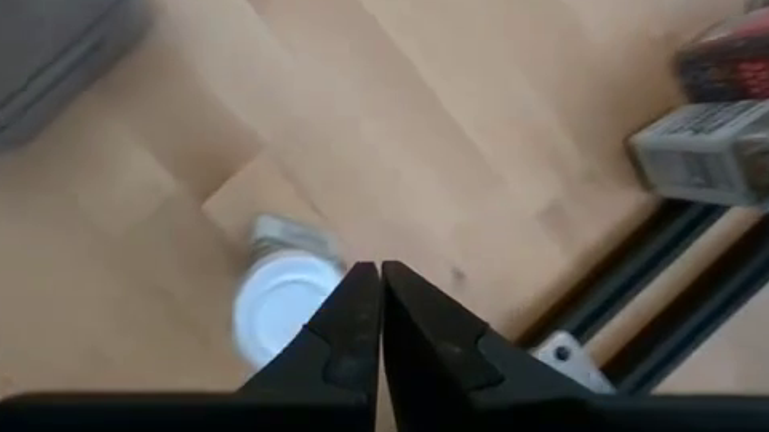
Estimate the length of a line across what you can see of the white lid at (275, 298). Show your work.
True span ≈ 4.2 cm
Edge pixels: (237, 345), (313, 254)
Span in pixels = √((313 - 237)² + (345 - 254)²) = 119 px
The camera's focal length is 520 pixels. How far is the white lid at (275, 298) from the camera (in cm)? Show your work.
Distance from the camera = focal length · true span / span in pixels = 520 · 4.2 / 119 = 18.4 cm
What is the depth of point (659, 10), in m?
0.307
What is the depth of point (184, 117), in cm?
27.9
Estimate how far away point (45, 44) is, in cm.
19.7
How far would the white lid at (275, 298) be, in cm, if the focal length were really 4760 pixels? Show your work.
Distance from the camera = focal length · true span / span in pixels = 4760 · 4.2 / 119 = 168.0 cm
